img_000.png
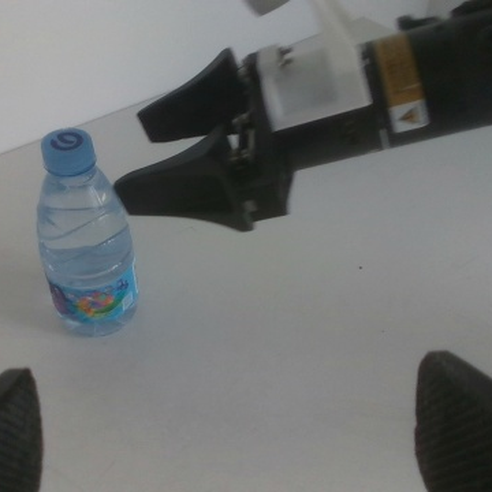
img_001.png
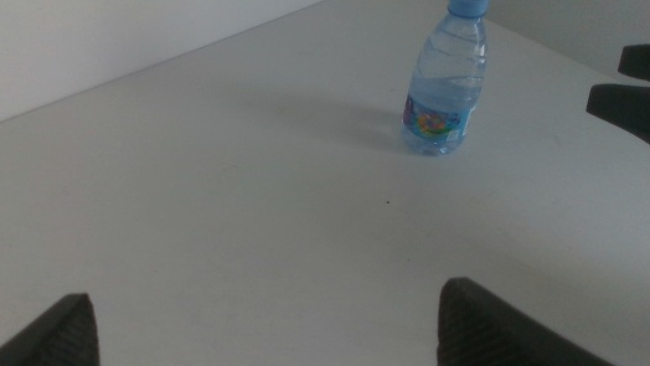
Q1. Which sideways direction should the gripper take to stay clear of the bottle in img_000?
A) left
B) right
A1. B

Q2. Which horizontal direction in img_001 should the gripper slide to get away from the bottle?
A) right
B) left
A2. B

